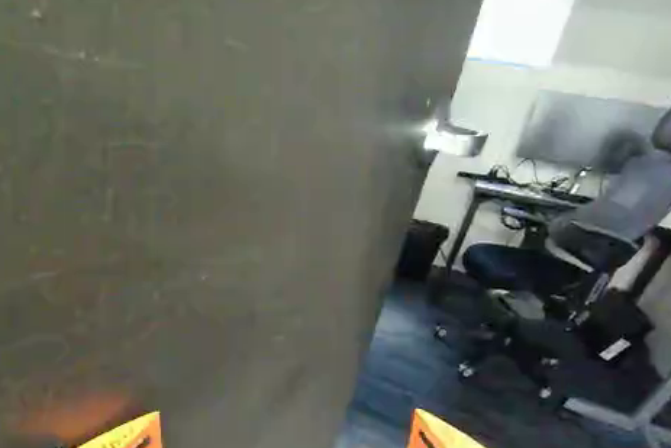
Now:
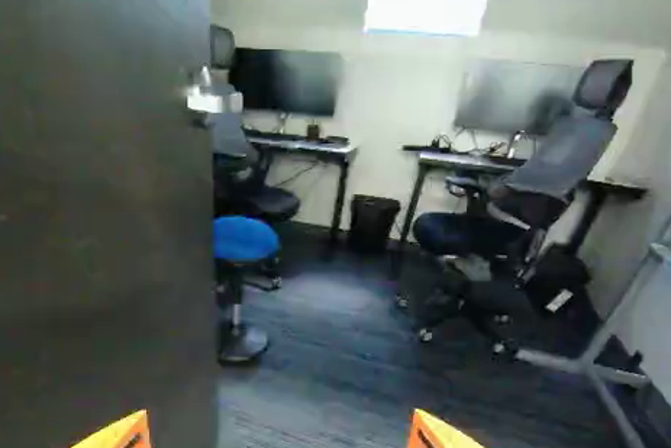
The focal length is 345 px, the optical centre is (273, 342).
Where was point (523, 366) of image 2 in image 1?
[572, 416]
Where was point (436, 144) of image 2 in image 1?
[494, 173]
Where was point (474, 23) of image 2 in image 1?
[547, 55]
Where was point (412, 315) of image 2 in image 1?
[452, 347]
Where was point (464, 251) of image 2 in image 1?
[517, 287]
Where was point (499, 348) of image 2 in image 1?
[545, 394]
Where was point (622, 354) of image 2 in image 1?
out of view
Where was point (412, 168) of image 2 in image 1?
[465, 196]
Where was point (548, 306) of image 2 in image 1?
[602, 354]
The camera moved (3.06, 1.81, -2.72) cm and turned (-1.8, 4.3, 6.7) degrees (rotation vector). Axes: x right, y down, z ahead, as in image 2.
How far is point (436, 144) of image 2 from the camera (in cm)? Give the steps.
Match in image 1: (494, 173)
Lens distortion: small
Without the rotation = (494, 173) rotated by (1.8, -4.3, -6.7) degrees = (442, 144)
Parallax in x = 442 - 436 = 6 px, too small to triangulate
Depth by eye: about 240.8 cm
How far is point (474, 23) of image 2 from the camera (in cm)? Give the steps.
Match in image 1: (547, 55)
Lens distortion: too large to triangulate
Depth by eye: about 205.7 cm
